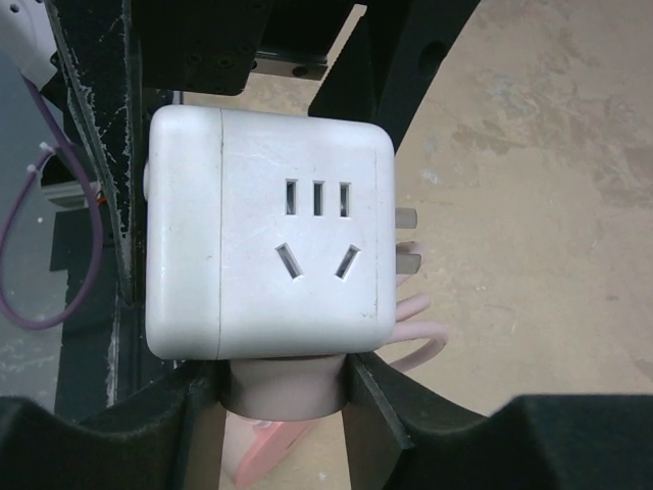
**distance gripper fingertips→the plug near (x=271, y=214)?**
My estimate: 0.061 meters.

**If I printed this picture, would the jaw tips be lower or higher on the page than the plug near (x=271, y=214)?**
The jaw tips are lower in the picture.

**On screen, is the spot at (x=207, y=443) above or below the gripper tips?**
The spot at (x=207, y=443) appears below the gripper tips in the frame.

